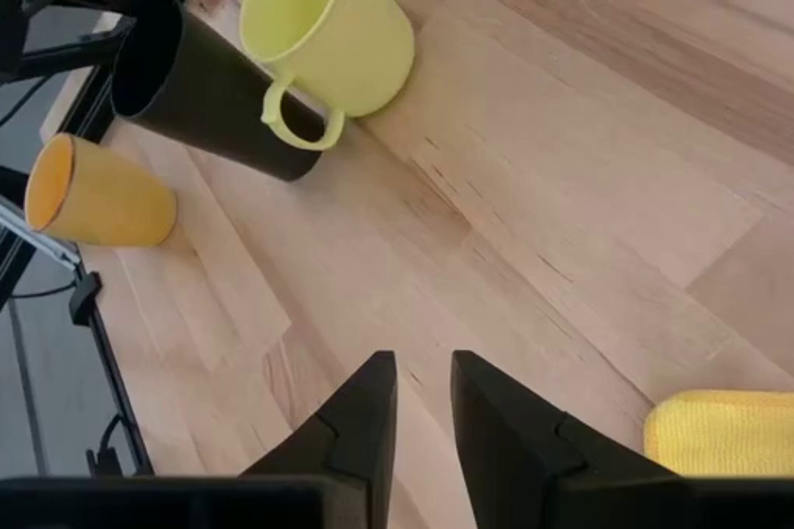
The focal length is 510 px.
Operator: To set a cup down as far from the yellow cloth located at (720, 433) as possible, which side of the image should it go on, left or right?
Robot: left
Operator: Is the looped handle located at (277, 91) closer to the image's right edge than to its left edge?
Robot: no
